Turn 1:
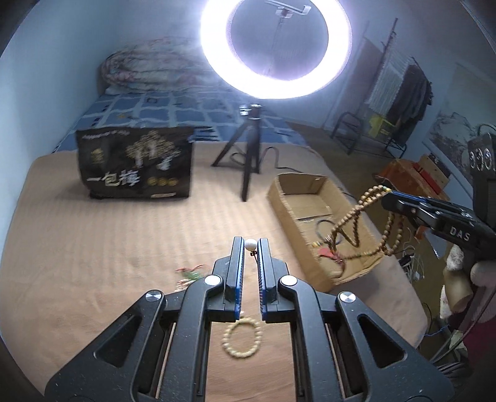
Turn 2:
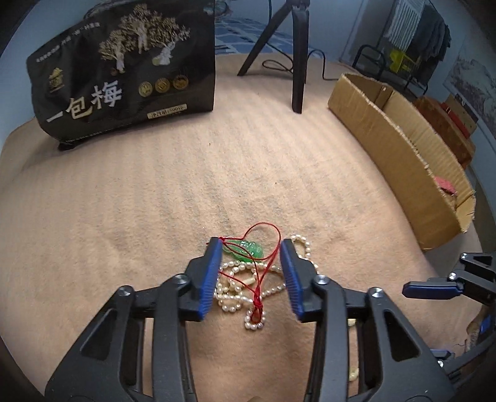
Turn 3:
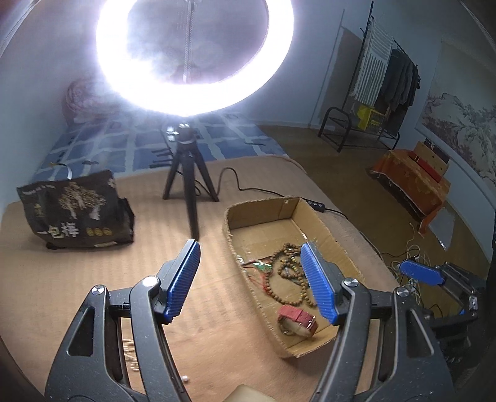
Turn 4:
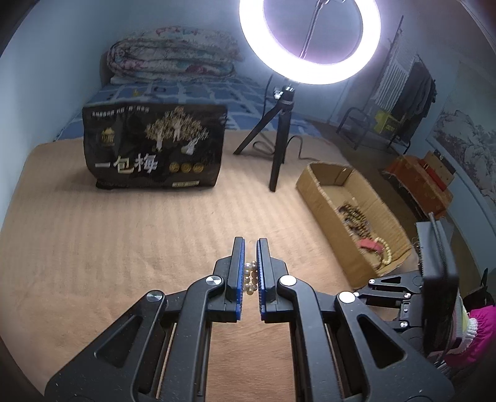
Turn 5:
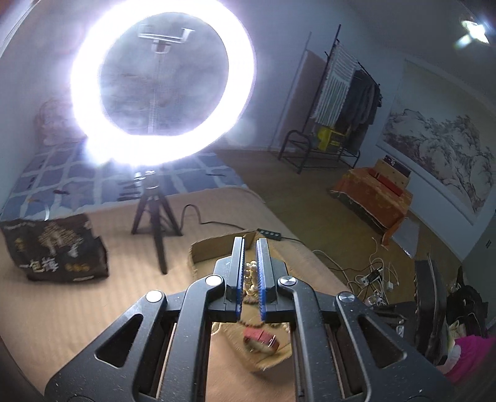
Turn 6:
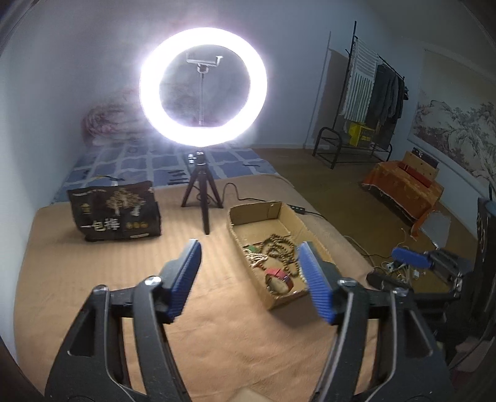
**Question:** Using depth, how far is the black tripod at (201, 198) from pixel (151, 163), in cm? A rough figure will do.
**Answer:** approx. 47 cm

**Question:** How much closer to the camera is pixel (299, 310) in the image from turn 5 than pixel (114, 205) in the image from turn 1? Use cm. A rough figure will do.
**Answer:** 25 cm

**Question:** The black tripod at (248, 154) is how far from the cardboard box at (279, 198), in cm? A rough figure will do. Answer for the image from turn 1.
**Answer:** approx. 11 cm

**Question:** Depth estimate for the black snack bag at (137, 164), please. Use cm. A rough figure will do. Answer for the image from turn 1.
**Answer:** approx. 30 cm

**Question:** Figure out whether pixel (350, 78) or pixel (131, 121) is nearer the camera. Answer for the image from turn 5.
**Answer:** pixel (131, 121)

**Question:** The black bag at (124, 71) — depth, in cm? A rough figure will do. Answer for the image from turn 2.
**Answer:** approx. 13 cm

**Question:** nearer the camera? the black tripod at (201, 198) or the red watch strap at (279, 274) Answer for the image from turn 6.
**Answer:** the red watch strap

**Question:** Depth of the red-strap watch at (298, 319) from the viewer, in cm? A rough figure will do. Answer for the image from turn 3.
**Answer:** approx. 20 cm

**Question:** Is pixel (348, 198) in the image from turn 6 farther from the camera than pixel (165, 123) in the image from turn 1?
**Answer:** yep

